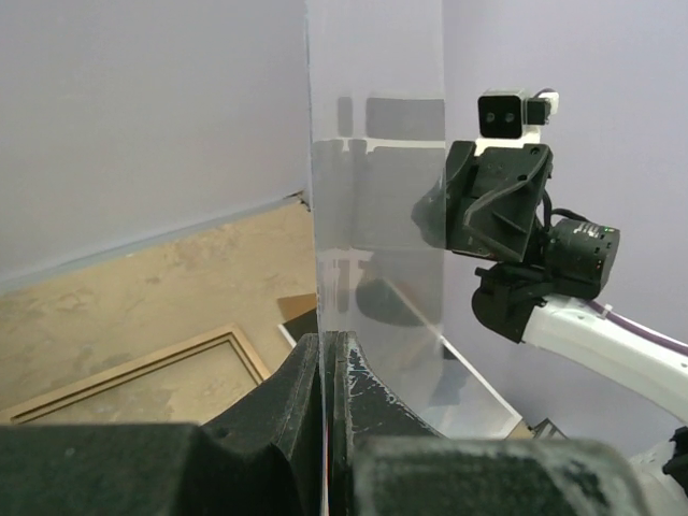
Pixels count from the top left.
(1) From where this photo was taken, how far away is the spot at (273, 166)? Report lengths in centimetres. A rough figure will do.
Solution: 98 centimetres
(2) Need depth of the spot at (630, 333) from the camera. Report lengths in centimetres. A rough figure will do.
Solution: 43 centimetres
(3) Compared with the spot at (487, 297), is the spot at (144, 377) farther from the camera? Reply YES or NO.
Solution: YES
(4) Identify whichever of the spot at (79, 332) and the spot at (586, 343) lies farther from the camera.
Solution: The spot at (79, 332)
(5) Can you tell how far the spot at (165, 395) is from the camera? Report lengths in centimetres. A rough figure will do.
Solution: 67 centimetres
